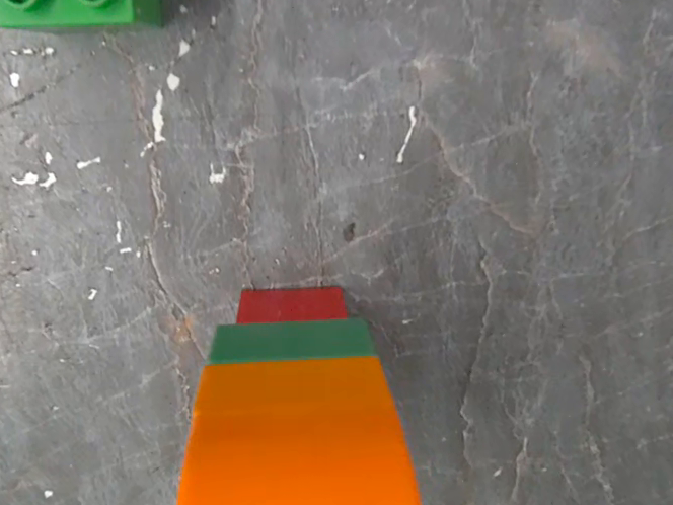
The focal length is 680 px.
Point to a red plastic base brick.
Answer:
(292,306)

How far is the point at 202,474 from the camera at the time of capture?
3.50 inches

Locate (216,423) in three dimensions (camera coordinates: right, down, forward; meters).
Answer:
(-0.018, 0.024, 0.098)

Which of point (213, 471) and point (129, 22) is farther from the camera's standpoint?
point (129, 22)

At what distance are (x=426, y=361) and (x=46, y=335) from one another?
0.411 ft

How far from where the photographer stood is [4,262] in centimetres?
21.0

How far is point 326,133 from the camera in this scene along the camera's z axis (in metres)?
0.208

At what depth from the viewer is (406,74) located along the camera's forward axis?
0.206 m

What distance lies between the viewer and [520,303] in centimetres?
22.5

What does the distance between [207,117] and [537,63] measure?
0.098 m

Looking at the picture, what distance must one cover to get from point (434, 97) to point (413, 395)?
0.091m

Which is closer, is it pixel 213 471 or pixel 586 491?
pixel 213 471

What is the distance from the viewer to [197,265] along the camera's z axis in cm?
21.4

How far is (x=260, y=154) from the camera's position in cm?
20.8

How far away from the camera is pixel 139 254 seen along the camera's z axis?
0.697 ft

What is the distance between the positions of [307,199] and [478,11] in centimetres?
7.0

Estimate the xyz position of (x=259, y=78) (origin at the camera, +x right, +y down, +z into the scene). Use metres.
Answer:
(-0.023, -0.046, 0.203)

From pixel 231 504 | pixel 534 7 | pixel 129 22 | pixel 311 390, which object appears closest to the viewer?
pixel 231 504
